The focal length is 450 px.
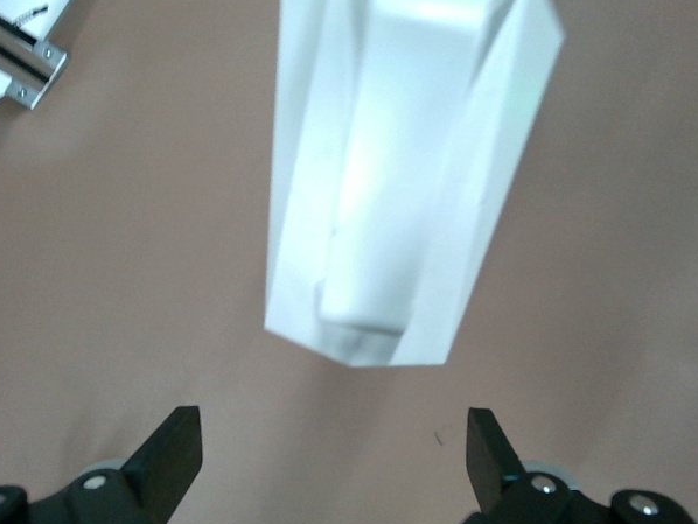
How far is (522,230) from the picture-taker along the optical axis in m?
0.56

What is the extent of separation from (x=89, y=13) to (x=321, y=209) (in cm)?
55.2

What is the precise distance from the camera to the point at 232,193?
0.57 metres

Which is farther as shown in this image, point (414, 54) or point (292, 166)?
point (292, 166)

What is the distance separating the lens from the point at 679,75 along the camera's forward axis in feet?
1.87

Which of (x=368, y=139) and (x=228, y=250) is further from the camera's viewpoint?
(x=228, y=250)

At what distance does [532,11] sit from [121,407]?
0.64 metres

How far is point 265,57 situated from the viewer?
1.879ft

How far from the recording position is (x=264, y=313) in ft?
1.85

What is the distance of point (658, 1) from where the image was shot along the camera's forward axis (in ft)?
1.88

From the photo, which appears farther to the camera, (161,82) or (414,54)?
(161,82)

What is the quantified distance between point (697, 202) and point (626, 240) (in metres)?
0.11

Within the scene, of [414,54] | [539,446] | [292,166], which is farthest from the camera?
[539,446]

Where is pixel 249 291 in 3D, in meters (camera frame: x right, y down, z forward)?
(-0.123, 0.036, 0.565)

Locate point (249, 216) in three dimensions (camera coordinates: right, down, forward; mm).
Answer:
(-124, -57, 568)

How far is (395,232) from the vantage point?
21.6cm

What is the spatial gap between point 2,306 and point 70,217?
136 millimetres

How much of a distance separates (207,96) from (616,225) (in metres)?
0.55

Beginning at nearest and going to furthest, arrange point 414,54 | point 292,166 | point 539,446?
point 414,54, point 292,166, point 539,446

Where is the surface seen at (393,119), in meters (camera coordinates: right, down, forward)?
(0.020, -0.064, 0.203)

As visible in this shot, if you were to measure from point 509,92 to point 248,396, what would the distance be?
1.559 feet

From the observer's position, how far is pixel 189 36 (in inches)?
22.59

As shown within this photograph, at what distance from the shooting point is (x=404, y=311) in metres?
0.23
